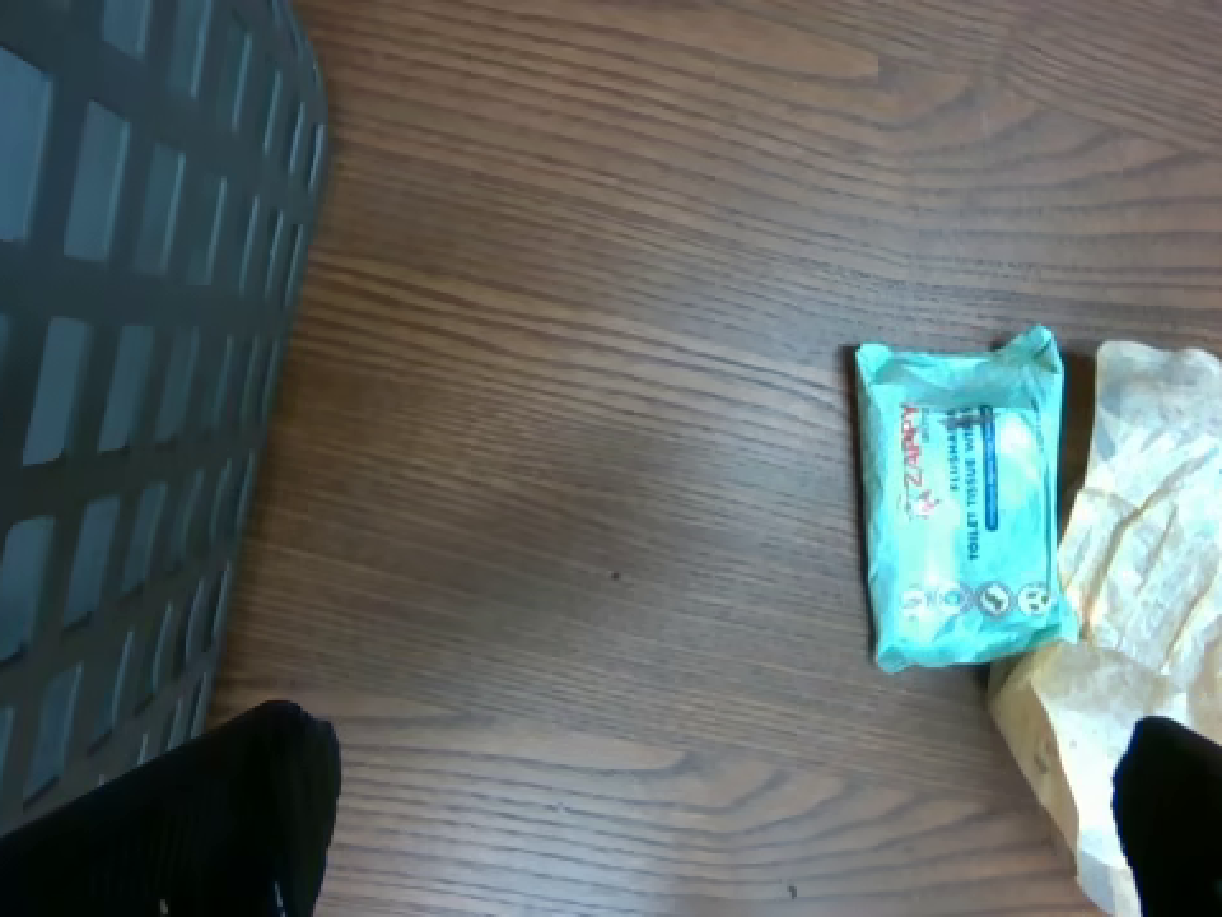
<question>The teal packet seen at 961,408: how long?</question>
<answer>11.8 cm</answer>
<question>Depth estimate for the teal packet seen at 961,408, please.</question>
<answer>30.6 cm</answer>
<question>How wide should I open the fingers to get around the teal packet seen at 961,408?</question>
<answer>6.9 cm</answer>
